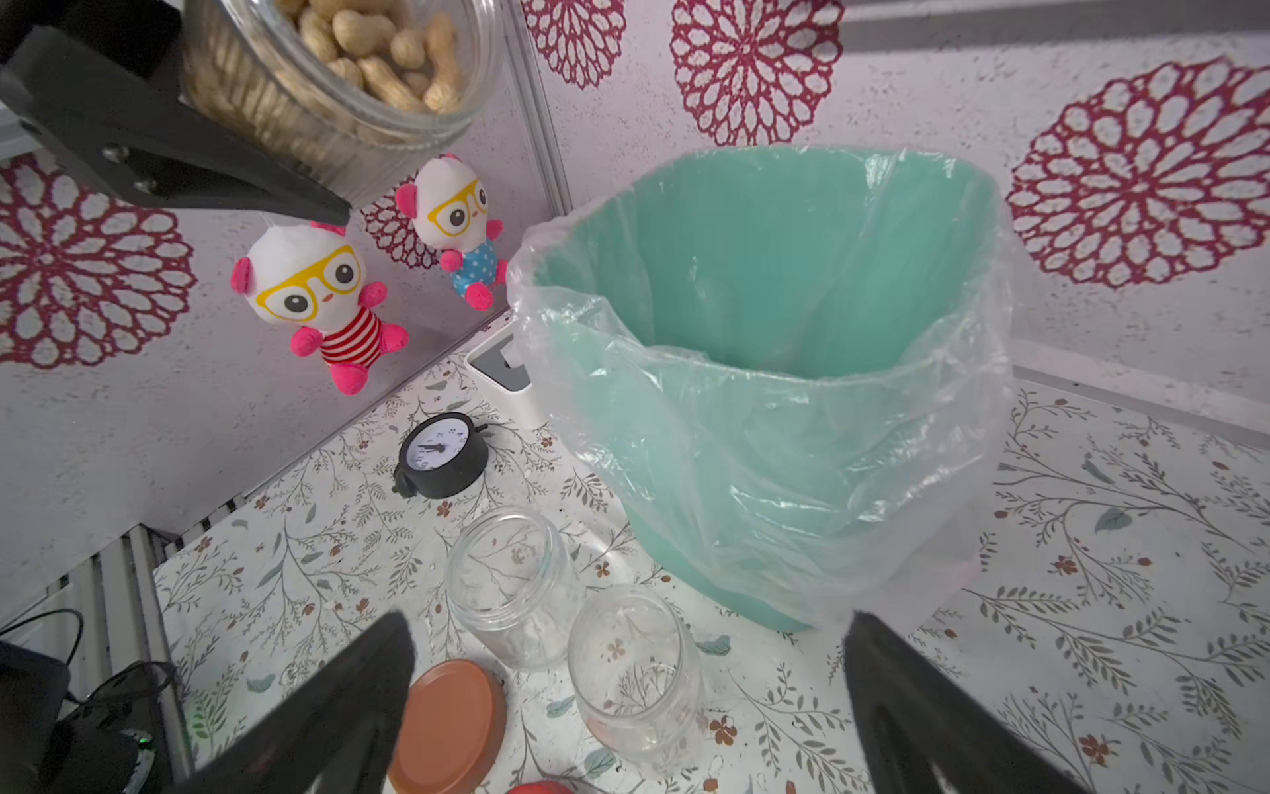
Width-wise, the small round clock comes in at 0.097 metres.
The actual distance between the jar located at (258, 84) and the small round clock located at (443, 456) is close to 0.393 metres.
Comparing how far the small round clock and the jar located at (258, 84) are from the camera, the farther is the small round clock.
